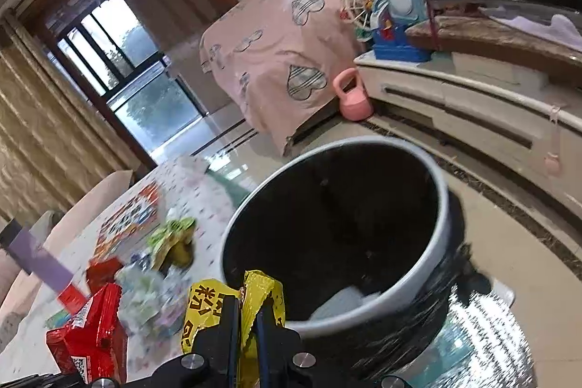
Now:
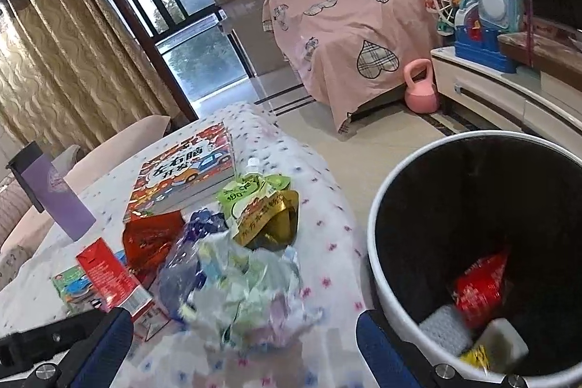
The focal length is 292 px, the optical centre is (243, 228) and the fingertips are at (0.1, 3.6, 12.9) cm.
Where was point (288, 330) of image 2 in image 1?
[165, 313]
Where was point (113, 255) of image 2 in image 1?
[81, 294]
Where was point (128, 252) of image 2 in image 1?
[91, 291]
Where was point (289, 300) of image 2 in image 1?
[162, 296]
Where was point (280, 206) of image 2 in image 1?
[175, 240]
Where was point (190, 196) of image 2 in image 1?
[133, 244]
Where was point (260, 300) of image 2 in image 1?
[149, 299]
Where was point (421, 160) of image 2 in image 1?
[272, 184]
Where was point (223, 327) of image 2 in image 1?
[137, 319]
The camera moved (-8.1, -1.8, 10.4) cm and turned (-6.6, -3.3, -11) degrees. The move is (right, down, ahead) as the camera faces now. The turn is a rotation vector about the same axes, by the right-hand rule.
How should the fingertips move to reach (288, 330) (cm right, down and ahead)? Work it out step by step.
In image 1: (165, 313)
Lens distortion: too large to triangulate
Depth by eye: about 13.4 cm
Right of the camera: about 2.2 cm
Down from the camera: about 4.9 cm
Offset = (right, down, depth) - fingertips = (2.2, 4.9, 13.4) - (0.1, 3.6, 12.9) = (2.1, 1.3, 0.5) cm
If I closed now, would that point be between the fingertips? maybe
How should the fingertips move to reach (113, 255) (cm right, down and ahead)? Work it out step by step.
In image 1: (81, 294)
Lens distortion: too large to triangulate
Depth by eye: about 22.5 cm
Right of the camera: about -10.8 cm
Down from the camera: about 2.2 cm
Offset = (right, down, depth) - fingertips = (-10.8, 2.2, 22.5) - (0.1, 3.6, 12.9) = (-10.9, -1.4, 9.6) cm
If I closed now, would that point be between the fingertips? no
